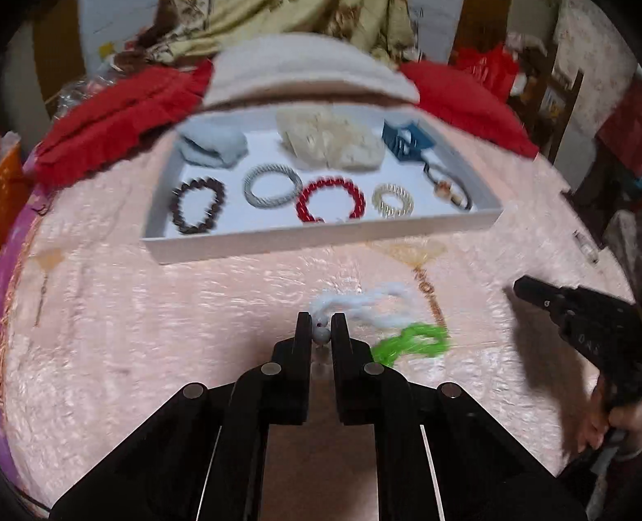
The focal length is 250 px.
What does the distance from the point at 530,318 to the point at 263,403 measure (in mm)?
246

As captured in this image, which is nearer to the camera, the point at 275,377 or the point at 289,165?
the point at 275,377

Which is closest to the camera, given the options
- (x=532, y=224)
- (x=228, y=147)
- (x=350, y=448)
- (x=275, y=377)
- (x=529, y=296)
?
(x=275, y=377)

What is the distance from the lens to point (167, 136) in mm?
274

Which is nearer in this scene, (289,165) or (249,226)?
(249,226)

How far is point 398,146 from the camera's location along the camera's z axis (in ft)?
0.912

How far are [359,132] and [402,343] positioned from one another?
0.749 ft

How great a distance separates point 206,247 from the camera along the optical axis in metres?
0.173

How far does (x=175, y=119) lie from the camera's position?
27.6cm

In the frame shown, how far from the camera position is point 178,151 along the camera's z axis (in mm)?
234

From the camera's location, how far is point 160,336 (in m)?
0.144

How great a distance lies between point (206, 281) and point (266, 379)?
0.127 m

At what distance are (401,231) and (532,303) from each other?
0.136 m

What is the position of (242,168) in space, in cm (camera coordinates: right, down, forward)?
(-8.4, -9.8, 24.9)

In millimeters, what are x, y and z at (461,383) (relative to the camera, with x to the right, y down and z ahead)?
(100, 87, 144)

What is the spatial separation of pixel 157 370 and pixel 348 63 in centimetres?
48.6

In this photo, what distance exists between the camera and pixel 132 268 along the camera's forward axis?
0.170 metres

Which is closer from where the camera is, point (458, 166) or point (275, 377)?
point (275, 377)

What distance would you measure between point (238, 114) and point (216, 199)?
0.506 feet

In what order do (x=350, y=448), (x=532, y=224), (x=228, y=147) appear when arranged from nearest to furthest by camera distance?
1. (x=350, y=448)
2. (x=228, y=147)
3. (x=532, y=224)

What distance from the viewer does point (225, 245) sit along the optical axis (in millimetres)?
176

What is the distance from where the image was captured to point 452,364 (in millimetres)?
152

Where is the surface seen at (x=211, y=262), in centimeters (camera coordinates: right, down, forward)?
(-8.4, 0.1, 18.3)
